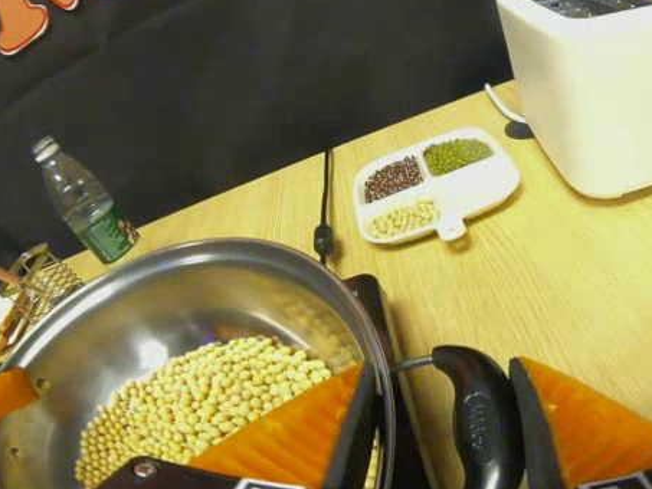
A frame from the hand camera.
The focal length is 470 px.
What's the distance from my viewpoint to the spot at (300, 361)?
9.5 in
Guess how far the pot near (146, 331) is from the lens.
11.7 in
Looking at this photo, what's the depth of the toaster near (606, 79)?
9.3 in
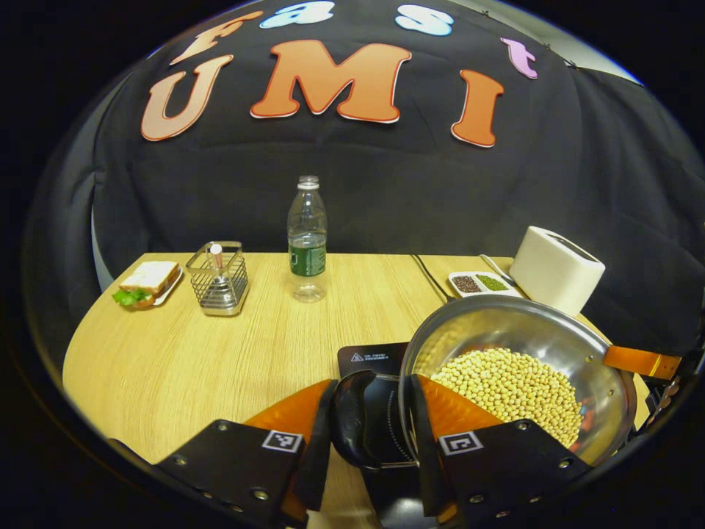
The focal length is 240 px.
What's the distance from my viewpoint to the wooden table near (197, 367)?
9.6 in
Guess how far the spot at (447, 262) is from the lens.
22.7 in
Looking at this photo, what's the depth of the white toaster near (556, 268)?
13.4 in
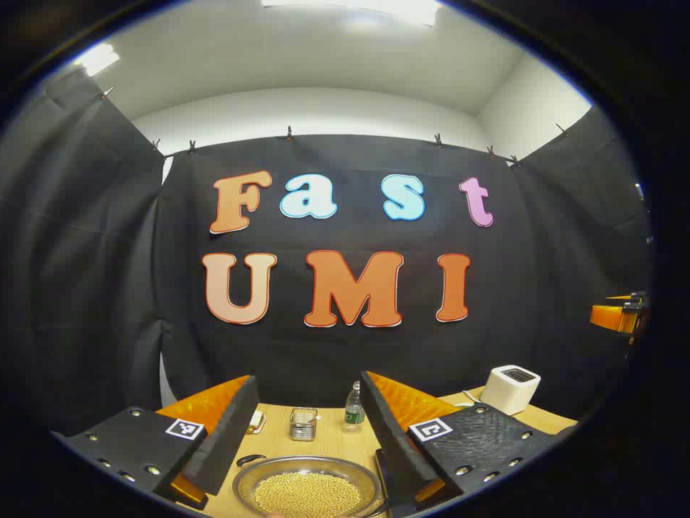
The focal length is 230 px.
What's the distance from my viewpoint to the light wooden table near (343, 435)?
19.7 in
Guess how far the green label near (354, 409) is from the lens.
20.3 in
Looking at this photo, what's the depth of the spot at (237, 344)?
30.4 in
